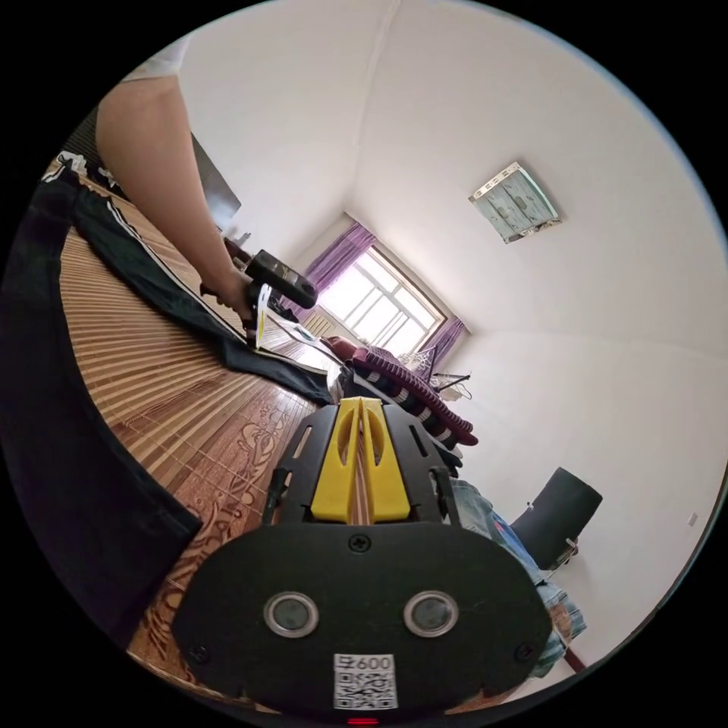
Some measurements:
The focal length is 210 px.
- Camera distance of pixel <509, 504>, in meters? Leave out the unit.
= 1.93
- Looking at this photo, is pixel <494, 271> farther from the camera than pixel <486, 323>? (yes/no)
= No
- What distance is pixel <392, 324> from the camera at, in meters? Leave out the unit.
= 5.03
